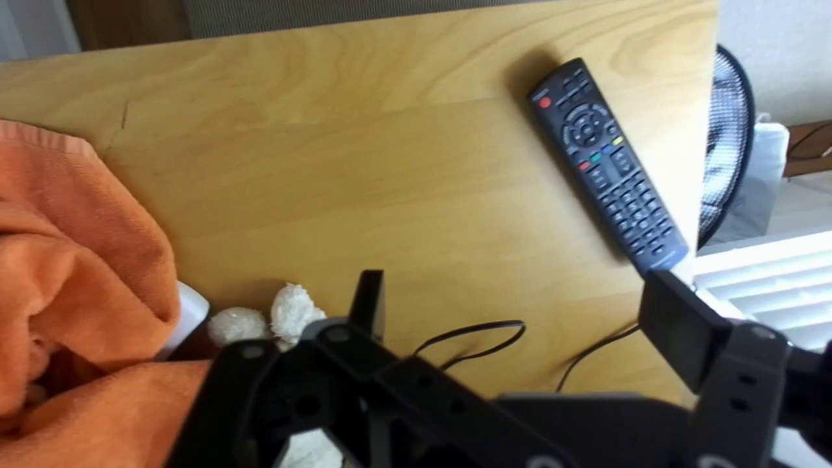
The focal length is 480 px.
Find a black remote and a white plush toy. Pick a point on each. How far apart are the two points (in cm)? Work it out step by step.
Black remote: at (570, 108), depth ≈ 36.1 cm
White plush toy: at (238, 324), depth ≈ 38.0 cm
Difference across the image ≈ 30.8 cm
Depth difference = 38.0 − 36.1 = 1.9 cm
Distance = √(difference across the image² + depth difference²) = √(30.8² + 1.9²) = 30.9 cm
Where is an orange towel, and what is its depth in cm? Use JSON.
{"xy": [93, 405], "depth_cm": 32.4}
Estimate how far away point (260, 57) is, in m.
0.343
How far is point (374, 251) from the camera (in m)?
0.407
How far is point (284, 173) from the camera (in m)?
0.374
